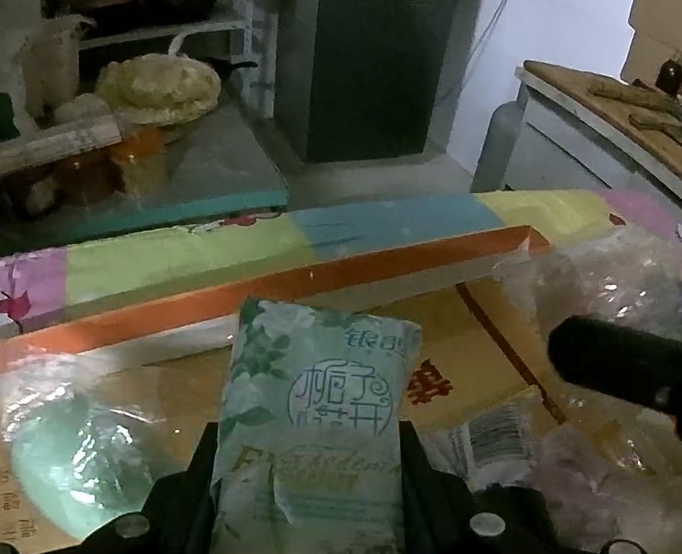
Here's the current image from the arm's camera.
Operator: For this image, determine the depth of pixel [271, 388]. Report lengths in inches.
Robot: 4.1
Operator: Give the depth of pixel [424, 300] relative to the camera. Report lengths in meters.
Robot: 0.219
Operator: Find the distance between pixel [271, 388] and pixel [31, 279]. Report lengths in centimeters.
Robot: 17.5
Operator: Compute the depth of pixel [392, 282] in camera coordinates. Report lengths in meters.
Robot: 0.208
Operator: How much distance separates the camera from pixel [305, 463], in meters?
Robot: 0.094
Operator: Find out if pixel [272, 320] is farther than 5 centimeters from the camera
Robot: yep
